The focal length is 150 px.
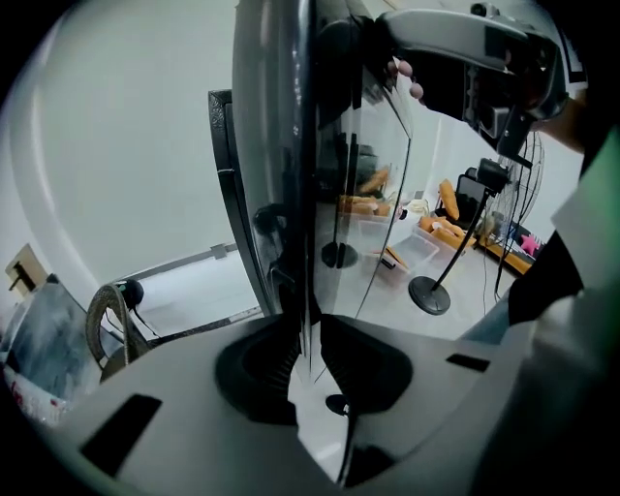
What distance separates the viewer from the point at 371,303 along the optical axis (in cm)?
98.5

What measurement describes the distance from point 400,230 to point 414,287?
564 mm

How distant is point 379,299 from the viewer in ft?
3.294

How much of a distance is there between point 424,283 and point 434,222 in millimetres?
781

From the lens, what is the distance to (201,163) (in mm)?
511

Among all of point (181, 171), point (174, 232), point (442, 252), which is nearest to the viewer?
point (181, 171)

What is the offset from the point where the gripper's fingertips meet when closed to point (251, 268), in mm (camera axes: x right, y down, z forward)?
(-116, -11, 144)

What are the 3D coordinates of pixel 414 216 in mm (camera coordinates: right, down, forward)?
(1159, -328, 1422)

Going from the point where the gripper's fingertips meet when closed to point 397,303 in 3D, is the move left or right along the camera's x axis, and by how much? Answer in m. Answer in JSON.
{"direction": "right", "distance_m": 0.649}

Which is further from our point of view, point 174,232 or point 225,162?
point 174,232

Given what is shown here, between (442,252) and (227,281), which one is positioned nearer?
(227,281)

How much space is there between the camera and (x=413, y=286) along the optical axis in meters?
1.043

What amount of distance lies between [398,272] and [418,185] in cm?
133.0

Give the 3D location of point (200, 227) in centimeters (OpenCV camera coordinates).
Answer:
(-61.1, -10.3, 69.2)

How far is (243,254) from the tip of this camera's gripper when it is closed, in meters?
0.178

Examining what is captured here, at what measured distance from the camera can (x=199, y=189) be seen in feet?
1.879

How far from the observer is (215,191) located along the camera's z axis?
0.628 metres

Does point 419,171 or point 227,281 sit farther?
point 419,171

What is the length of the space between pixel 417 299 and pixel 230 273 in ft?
4.346

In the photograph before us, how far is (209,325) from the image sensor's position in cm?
75.7

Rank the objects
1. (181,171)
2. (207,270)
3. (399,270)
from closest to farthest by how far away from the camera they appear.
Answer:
(181,171)
(207,270)
(399,270)

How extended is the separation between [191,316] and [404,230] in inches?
73.97

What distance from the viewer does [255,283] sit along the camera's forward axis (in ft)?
0.879

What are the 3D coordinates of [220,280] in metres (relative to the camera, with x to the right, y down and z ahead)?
(-0.507, 0.196, 0.735)

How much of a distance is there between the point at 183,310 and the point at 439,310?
1.684 m

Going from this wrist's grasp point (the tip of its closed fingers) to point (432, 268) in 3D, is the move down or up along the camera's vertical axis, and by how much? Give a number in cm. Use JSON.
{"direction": "down", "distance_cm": 17.7}

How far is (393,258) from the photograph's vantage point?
1.013 meters
